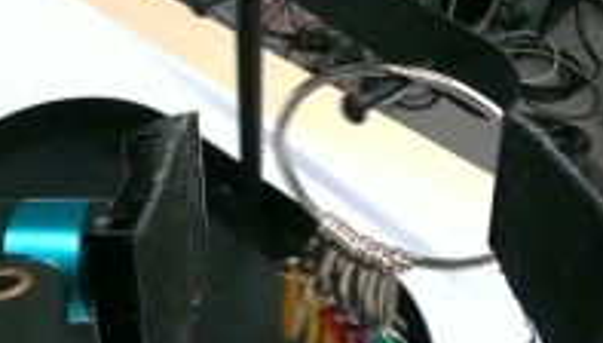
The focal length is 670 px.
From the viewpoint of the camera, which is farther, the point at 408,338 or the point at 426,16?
the point at 408,338

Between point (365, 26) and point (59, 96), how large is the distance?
0.999 ft

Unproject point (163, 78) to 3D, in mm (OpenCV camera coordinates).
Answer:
(-98, -66, 476)

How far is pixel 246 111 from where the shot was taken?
312mm

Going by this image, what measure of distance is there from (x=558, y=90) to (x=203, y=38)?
49.96 inches

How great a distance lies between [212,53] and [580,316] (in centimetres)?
45.2

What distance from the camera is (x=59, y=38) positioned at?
50.6cm

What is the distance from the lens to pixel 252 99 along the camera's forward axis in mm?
306

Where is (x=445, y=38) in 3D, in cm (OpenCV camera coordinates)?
(4.2, -3.9, 19.8)

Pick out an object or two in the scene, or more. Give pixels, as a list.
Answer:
- key ring (384, 163)

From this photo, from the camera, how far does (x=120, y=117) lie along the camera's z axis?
41.2 centimetres

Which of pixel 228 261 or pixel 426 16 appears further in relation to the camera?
pixel 228 261

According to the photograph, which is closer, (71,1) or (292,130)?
(292,130)

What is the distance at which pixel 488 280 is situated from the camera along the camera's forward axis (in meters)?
0.37

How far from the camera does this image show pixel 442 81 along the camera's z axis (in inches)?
8.11

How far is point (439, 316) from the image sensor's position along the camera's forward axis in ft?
1.14

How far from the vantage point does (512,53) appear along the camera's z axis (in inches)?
66.92

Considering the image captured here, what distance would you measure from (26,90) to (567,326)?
1.442 ft
